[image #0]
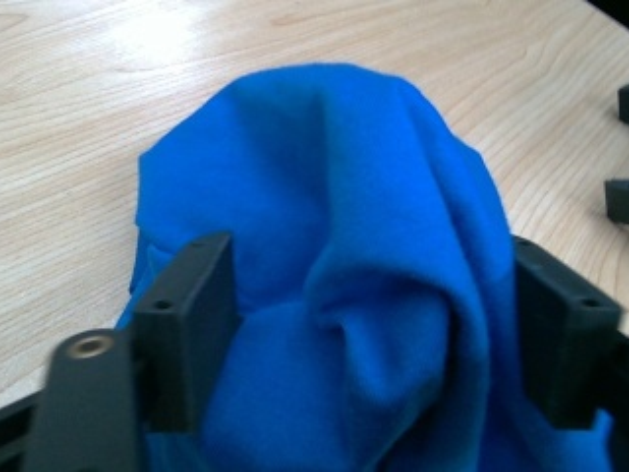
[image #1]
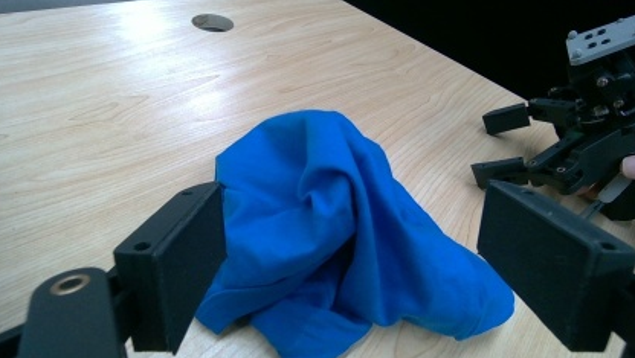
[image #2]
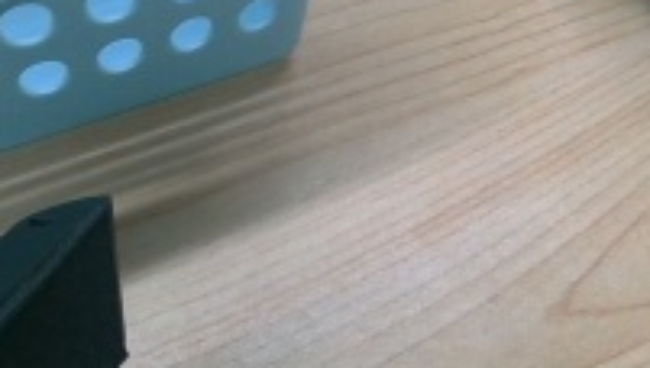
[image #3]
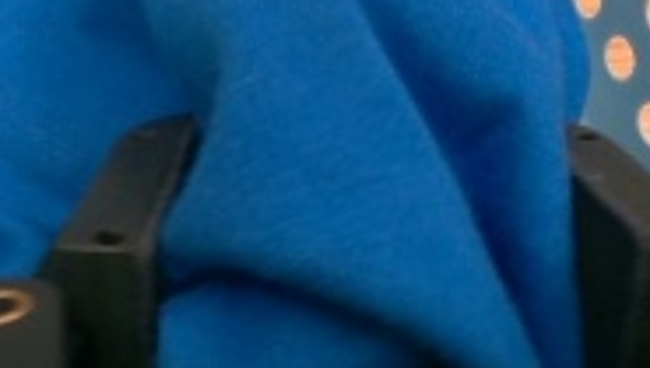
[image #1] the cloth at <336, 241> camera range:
15 cm.
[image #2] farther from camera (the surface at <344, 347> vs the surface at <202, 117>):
The surface at <202, 117>.
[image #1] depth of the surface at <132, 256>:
6 cm.
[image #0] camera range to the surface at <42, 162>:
16 cm.
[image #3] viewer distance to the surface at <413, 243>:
7 cm.
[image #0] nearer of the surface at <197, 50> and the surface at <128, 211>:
The surface at <128, 211>.
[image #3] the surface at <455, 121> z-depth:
8 cm.
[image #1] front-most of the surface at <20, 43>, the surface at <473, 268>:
The surface at <473, 268>.
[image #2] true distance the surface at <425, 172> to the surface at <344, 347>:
5 cm.
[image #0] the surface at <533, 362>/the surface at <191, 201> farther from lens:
The surface at <191, 201>.
